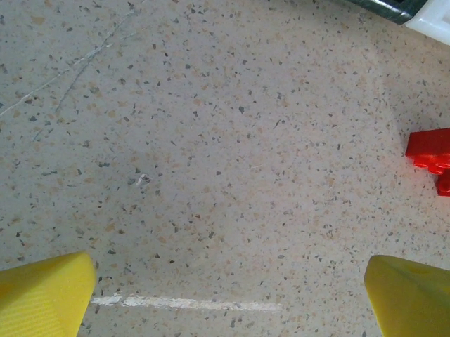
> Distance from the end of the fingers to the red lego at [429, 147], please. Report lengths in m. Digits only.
0.176
